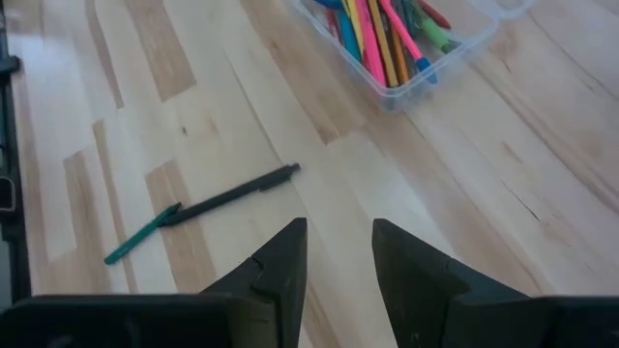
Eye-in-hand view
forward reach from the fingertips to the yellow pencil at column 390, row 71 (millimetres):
208
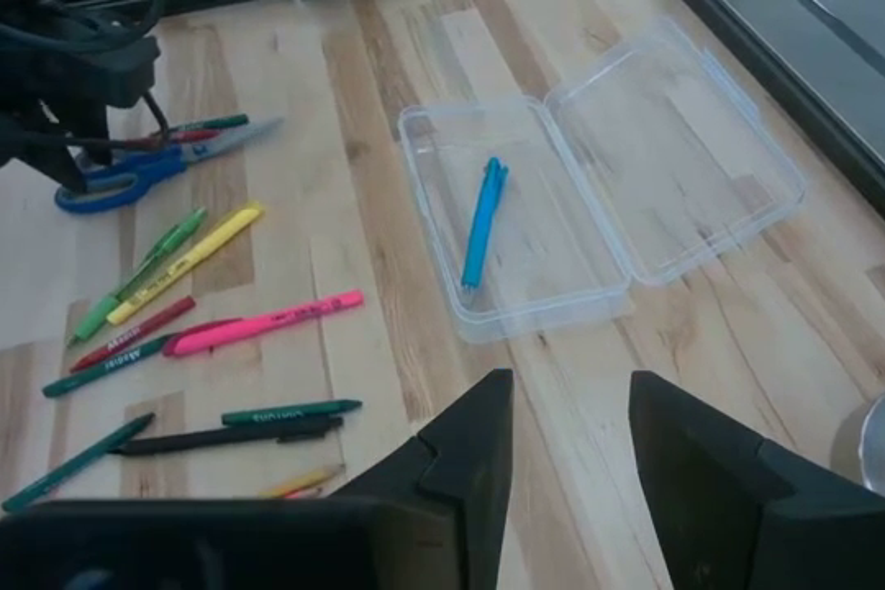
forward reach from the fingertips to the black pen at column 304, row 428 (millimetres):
191
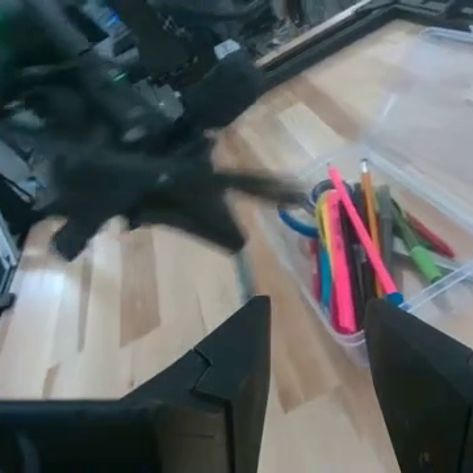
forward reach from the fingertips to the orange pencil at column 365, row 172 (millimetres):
298
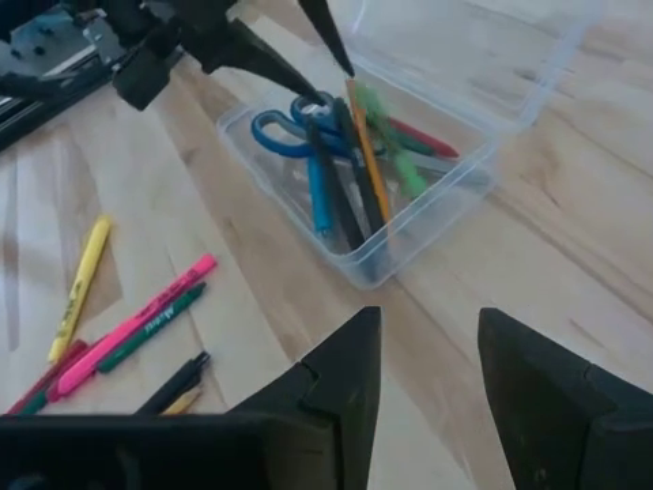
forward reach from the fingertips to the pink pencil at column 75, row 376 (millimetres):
149
